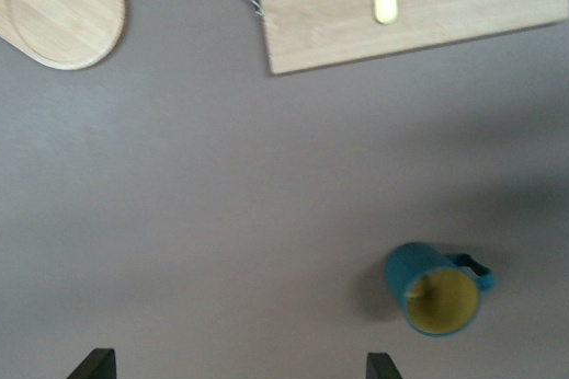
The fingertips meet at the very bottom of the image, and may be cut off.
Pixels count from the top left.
How deep is the handle located at (482, 286) relative to the fingertips, in the gripper's pointing direction, in inches? Answer: Around 11.5 in
Quick sanity check: is the dark teal handled cup located at (436, 293) closer than 8 in to the end effector tips? Yes or no? Answer: No
What lateral offset do the fingertips have to make up to be aligned with the handle located at (482, 286), in inches? Answer: Right: 9.6 in
